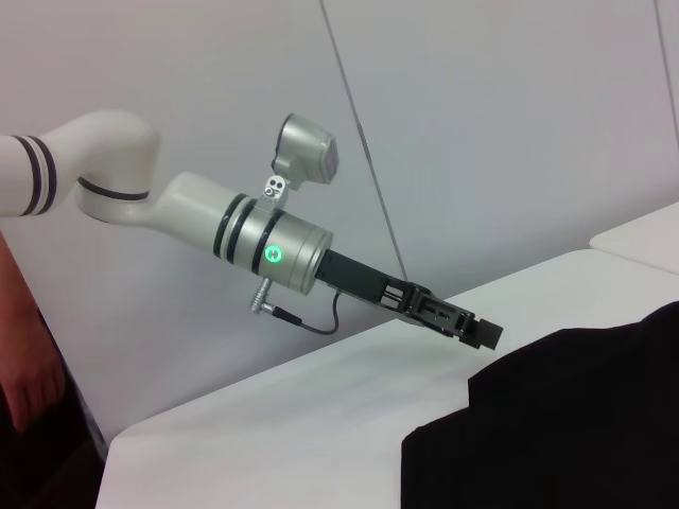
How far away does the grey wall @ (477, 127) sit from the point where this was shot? Roughly 786 millimeters.
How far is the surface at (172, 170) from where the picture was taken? Roughly 724 millimeters.
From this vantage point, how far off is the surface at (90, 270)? Roughly 716 millimeters.
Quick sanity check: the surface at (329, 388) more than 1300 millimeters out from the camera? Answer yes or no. No.
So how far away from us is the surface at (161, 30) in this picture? Roughly 685 millimeters.
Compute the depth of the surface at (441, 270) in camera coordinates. Roughly 835 millimeters.
